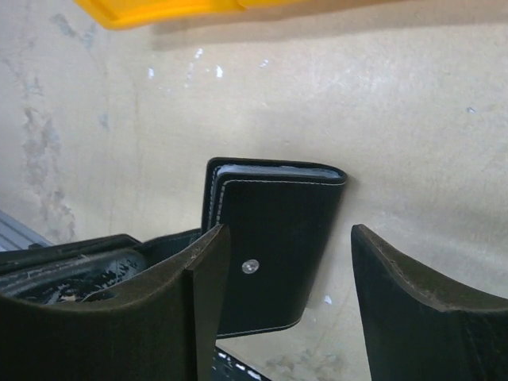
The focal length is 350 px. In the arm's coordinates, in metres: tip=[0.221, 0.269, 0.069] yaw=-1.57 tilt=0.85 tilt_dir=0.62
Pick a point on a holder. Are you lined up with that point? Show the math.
Holder: at (280, 215)
Where the gripper would land, going straight down: (340, 206)
Gap right in the image ≈ -0.022 m
Gap up in the image ≈ -0.003 m
Image right, in the arm's axes = (cos(yaw), sin(yaw)) = (cos(-1.57), sin(-1.57)) = (0.001, -1.000)
Image up, in the arm's axes = (-sin(yaw), cos(yaw)) = (1.000, 0.001)
Move = gap right × image right + gap up × image up = -0.022 × (0.001, -1.000) + (-0.003) × (1.000, 0.001) = (-0.003, 0.022) m
New position = tip + move = (0.221, 0.269) + (-0.003, 0.022) = (0.218, 0.291) m
Distance to move = √((-0.003)² + 0.022²) = 0.022 m
Lined up (within 0.02 m)? 0.022 ≥ 0.02, so no
